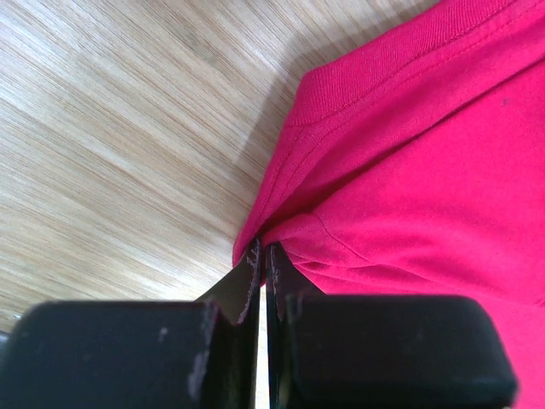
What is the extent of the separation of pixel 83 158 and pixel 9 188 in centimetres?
2.9

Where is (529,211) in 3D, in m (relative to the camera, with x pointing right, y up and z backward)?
(0.136, -0.003, -0.175)

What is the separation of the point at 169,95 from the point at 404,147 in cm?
9.7

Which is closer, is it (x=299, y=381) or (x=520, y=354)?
(x=299, y=381)

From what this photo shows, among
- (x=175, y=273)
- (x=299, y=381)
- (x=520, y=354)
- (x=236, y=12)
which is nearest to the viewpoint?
(x=299, y=381)

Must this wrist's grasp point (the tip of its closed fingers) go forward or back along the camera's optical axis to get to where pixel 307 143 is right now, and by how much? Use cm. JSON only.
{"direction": "back", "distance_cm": 1.9}

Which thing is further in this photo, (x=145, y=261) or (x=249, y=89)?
(x=145, y=261)

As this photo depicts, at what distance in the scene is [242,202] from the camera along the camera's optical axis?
0.143 m

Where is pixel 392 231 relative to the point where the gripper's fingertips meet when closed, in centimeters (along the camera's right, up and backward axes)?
(5.9, 0.6, -0.8)

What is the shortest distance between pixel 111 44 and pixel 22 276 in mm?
102

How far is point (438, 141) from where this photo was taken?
0.469ft

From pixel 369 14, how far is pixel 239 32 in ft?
0.152

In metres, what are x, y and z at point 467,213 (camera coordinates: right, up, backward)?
(0.097, -0.004, -0.165)

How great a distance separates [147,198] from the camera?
0.133 meters

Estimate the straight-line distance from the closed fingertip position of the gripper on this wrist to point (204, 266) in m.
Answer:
0.030

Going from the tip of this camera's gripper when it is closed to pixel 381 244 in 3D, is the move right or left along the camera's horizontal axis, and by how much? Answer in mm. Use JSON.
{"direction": "right", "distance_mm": 55}

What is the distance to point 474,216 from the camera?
0.167 metres

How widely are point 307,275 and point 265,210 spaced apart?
4.5cm

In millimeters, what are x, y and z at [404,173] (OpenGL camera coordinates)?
(58, 14, -146)

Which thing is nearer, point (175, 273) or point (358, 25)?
point (358, 25)

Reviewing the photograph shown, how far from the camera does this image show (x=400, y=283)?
177 mm

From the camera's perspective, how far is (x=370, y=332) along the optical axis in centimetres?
3.2

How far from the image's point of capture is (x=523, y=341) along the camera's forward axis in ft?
0.817

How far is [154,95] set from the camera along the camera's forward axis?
115mm

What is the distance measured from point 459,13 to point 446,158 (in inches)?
2.24

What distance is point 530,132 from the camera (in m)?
0.152

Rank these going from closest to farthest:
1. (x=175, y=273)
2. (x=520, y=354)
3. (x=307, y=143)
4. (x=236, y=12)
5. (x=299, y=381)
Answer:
(x=299, y=381) → (x=236, y=12) → (x=307, y=143) → (x=175, y=273) → (x=520, y=354)
